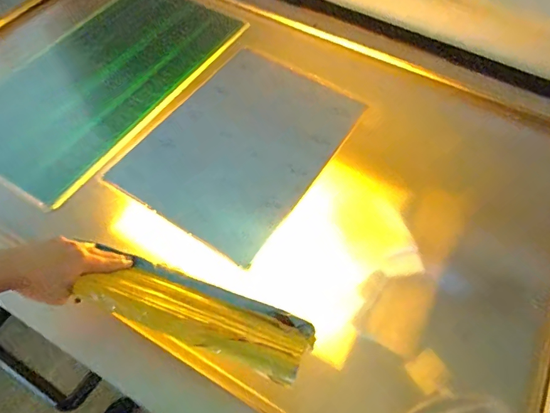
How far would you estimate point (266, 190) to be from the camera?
30.43 inches

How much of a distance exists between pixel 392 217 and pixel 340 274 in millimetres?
173

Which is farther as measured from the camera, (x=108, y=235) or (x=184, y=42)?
(x=184, y=42)

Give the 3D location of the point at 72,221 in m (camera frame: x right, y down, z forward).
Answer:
(-0.365, 0.027, 0.702)

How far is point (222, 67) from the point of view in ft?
2.87

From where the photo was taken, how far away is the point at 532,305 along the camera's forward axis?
77.4cm

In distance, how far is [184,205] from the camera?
75.6cm

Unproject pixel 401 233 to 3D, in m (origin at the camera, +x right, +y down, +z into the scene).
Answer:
(0.281, 0.061, 0.865)

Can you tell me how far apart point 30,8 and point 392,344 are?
115.3 centimetres

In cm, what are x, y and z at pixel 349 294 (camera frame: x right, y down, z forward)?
(16.4, 19.3, 85.7)

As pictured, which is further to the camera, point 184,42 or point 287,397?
point 184,42

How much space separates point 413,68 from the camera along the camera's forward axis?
95.6 centimetres

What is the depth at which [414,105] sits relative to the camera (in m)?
0.99

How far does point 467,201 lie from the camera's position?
92.8cm

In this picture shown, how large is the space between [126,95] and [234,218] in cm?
36.3

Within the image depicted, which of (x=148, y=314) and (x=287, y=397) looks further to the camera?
(x=287, y=397)

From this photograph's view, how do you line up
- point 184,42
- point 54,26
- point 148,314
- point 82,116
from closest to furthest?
point 148,314 < point 82,116 < point 184,42 < point 54,26

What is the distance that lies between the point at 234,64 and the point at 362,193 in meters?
0.41

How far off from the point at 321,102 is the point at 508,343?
0.62 meters

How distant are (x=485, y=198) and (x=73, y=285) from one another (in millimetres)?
856

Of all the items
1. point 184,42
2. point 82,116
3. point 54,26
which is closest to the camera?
point 82,116

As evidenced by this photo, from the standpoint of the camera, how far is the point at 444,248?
0.94 meters

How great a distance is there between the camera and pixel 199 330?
493 millimetres
